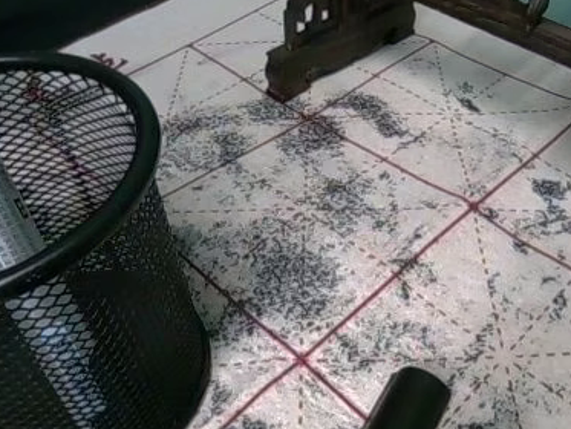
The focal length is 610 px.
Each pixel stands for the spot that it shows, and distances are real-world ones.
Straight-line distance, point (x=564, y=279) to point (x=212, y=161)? 0.162 m
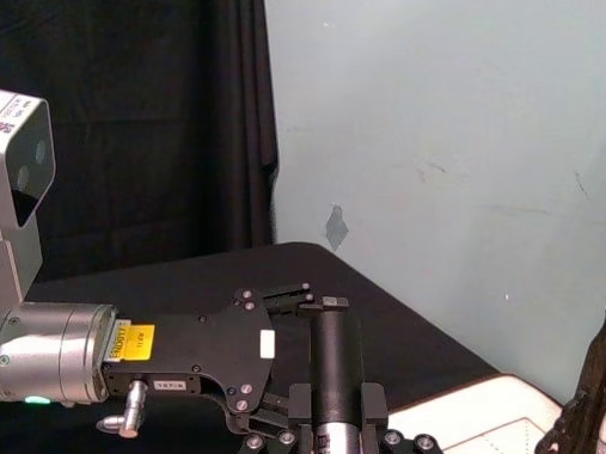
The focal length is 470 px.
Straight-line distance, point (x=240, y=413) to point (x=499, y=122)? 0.362 m
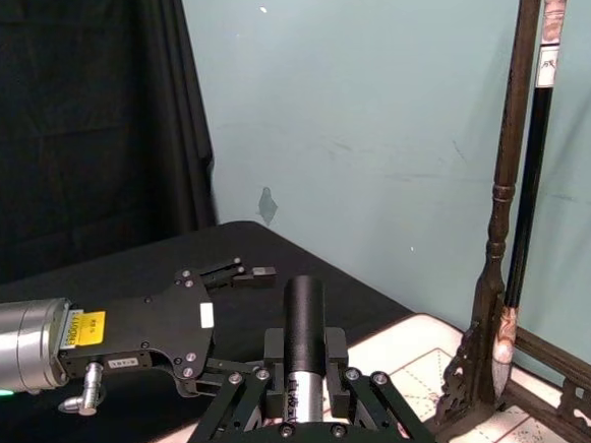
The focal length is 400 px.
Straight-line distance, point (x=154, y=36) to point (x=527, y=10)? 0.762 m
